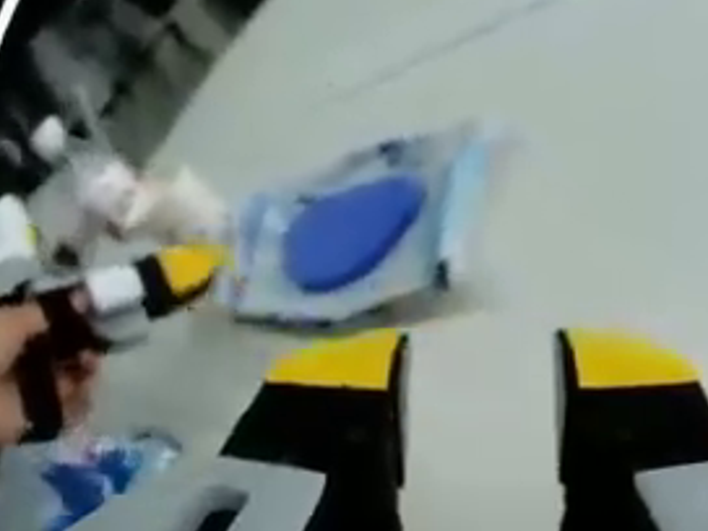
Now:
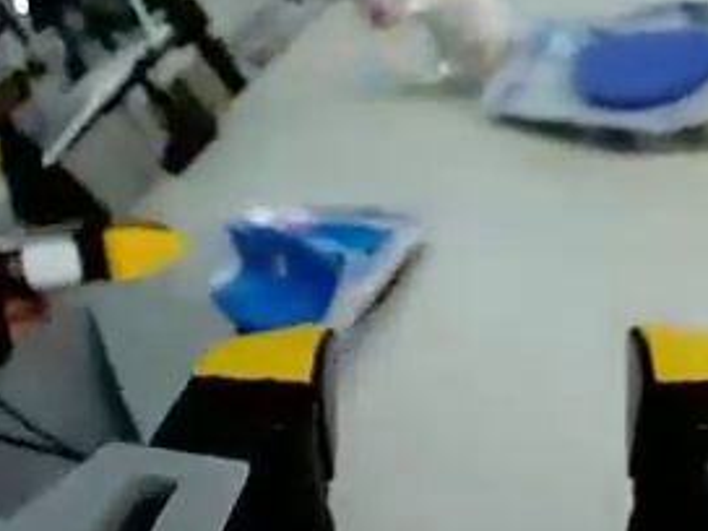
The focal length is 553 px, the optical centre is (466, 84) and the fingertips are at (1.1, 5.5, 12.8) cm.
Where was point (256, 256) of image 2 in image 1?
[66, 492]
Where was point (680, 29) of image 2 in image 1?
[374, 180]
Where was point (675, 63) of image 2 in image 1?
[367, 225]
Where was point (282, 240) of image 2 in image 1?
[68, 476]
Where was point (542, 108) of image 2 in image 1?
[258, 303]
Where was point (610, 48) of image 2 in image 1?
[315, 216]
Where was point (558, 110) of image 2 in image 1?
[269, 304]
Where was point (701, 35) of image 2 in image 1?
[393, 182]
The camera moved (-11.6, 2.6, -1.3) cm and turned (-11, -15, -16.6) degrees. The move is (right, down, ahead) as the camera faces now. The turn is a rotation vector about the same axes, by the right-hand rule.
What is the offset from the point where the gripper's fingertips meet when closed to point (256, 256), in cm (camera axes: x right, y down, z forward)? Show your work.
Same point in image 1: (66, 492)
Lens distortion: too large to triangulate
Depth by eye ≈ 33.2 cm
Right of the camera ≈ -13.8 cm
Down from the camera ≈ 11.3 cm
Offset = (right, down, depth) - fingertips = (-13.8, 11.3, 33.2) - (1.1, 5.5, 12.8) = (-14.9, 5.8, 20.4) cm
If I closed now, would that point be between the fingertips? no
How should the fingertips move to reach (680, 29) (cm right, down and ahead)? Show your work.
Same point in image 1: (374, 180)
Lens distortion: too large to triangulate
Depth by eye ≈ 34.4 cm
Right of the camera ≈ 14.1 cm
Down from the camera ≈ -3.6 cm
Offset = (right, down, depth) - fingertips = (14.1, -3.6, 34.4) - (1.1, 5.5, 12.8) = (13.0, -9.1, 21.6) cm
If I closed now, would that point be between the fingertips? no
